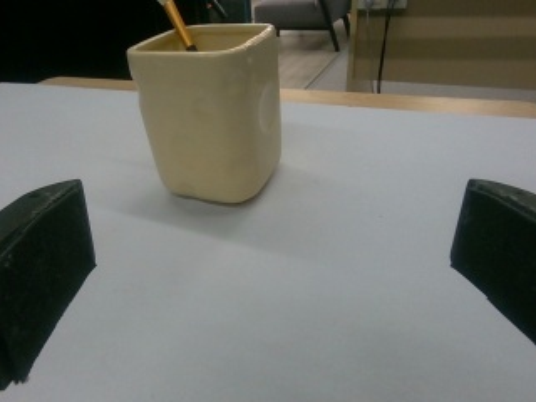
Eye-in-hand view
Prompt: In this image, is the cream square cup at (215,109) narrower than 20 cm?
Response: yes

Prompt: Out of the cream square cup at (215,109) and the thin brown stick at (176,25), which one is the farther away? Answer in a sentence.
Response: Comparing the cream square cup at (215,109) with the thin brown stick at (176,25), the object at greater depth is the thin brown stick.

